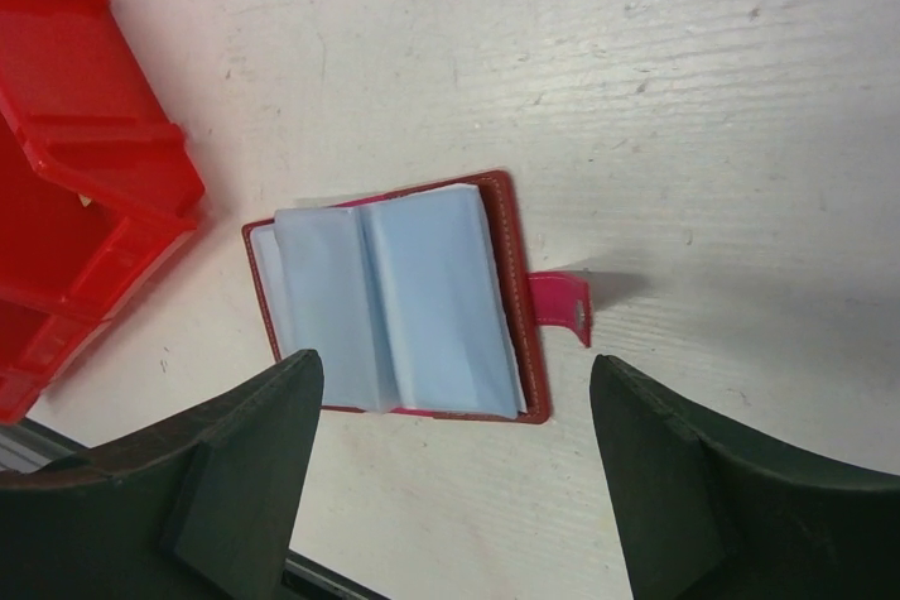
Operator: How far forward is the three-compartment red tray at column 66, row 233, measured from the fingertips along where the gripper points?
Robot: 163 mm
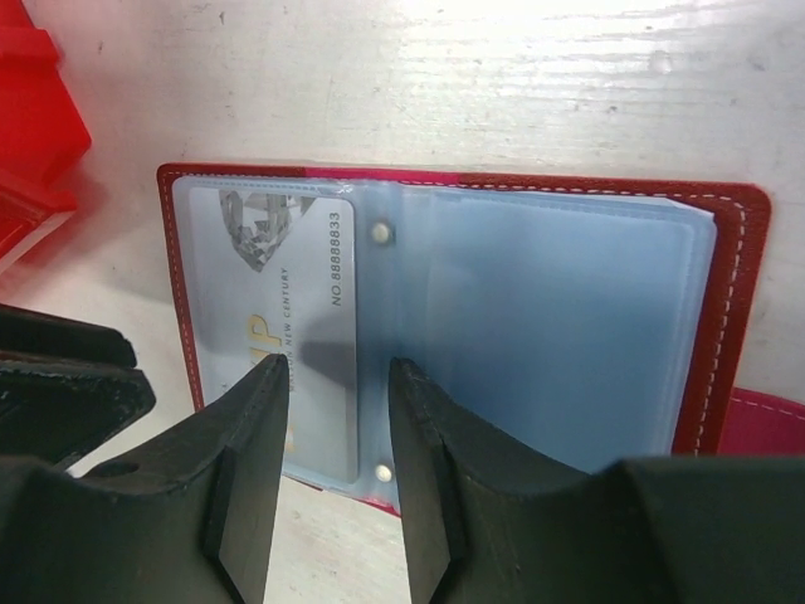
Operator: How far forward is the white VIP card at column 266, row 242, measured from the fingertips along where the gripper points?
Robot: 29 mm
